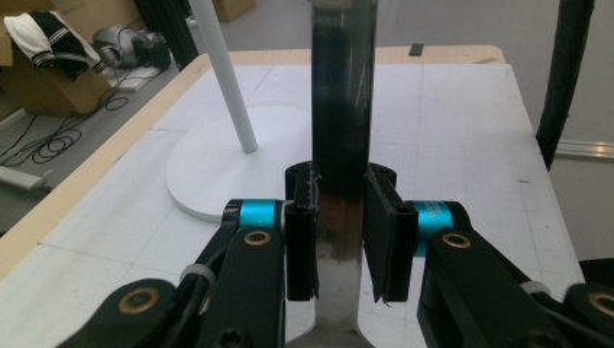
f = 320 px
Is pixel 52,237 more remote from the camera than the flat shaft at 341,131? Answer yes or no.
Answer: yes
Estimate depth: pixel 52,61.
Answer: roughly 1.627 metres
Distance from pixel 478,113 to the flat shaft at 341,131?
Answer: roughly 0.367 metres
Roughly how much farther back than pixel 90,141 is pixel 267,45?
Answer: roughly 0.656 metres
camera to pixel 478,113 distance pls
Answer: roughly 0.389 metres
